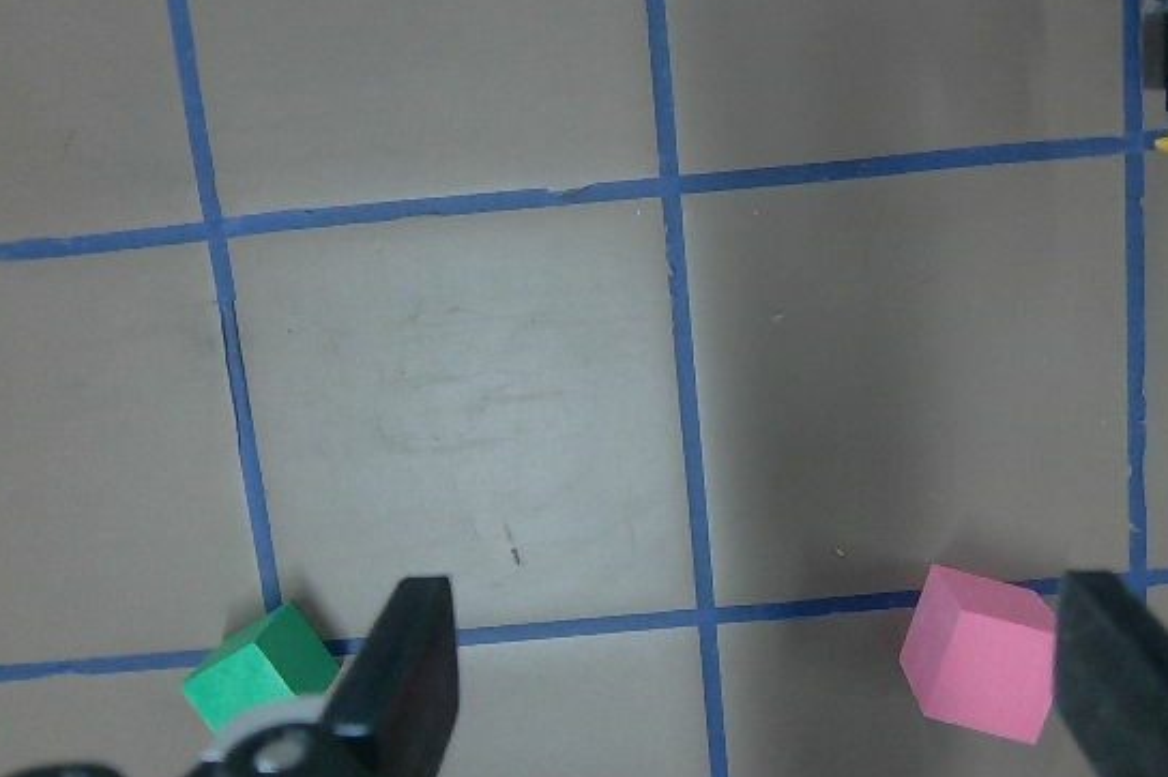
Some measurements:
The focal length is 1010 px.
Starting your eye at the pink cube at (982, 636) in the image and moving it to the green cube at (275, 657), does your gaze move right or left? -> left
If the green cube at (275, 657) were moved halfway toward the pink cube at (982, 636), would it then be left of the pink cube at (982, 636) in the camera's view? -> yes
